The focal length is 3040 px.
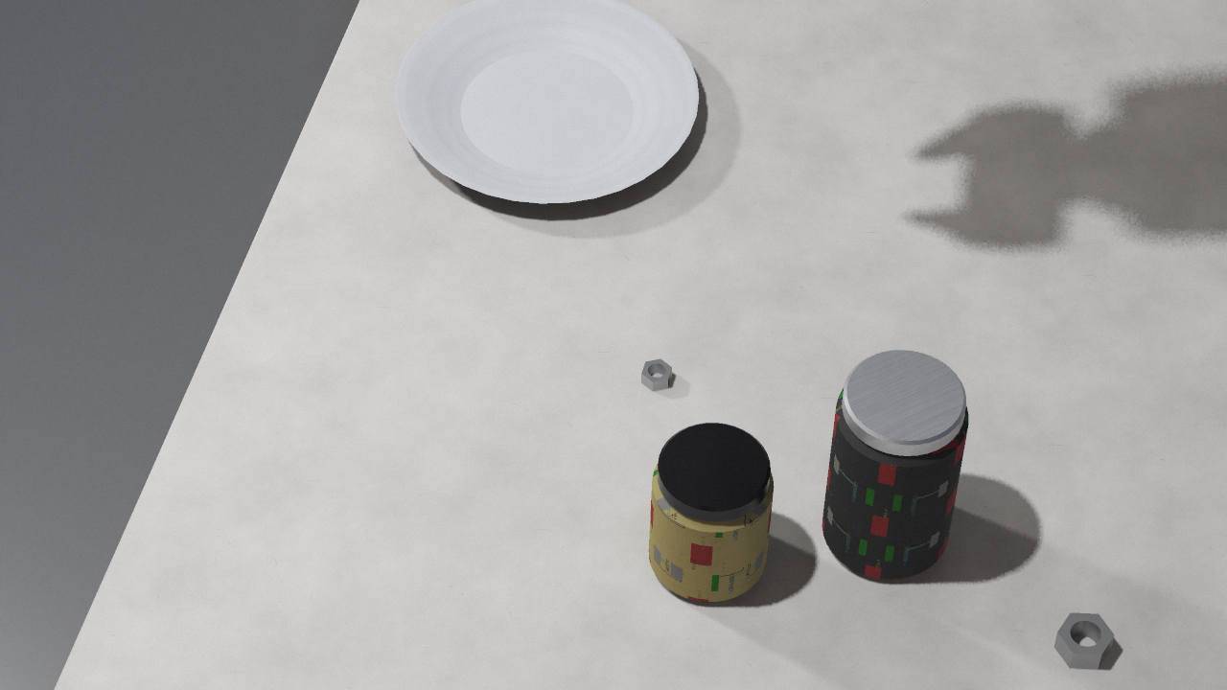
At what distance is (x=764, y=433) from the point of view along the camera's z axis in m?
2.088

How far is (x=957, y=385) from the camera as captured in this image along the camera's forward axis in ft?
6.330

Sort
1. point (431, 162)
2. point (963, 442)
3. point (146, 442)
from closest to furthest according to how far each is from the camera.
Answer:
point (963, 442) < point (431, 162) < point (146, 442)

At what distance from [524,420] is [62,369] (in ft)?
3.032

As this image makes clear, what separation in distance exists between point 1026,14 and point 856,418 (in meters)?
0.569

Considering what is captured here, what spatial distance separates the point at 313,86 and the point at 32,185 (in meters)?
0.309

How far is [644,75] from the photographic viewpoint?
229.7 cm

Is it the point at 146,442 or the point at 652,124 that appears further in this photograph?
the point at 146,442

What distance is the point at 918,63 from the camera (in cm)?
232.5

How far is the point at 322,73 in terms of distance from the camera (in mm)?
3155

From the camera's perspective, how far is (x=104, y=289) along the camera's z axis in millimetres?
2957

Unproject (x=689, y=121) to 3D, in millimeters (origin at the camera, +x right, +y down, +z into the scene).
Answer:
(56, -166, 2247)

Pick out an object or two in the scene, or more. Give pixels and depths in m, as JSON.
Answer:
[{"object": "jar", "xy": [710, 512], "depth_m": 1.920}]

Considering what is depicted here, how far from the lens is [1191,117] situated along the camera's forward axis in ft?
7.525

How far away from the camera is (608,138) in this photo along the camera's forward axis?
2.261m

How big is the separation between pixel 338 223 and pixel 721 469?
1.359 ft

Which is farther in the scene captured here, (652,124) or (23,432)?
(23,432)

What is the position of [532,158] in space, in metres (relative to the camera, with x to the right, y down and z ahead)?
(-0.060, -0.138, 2.247)
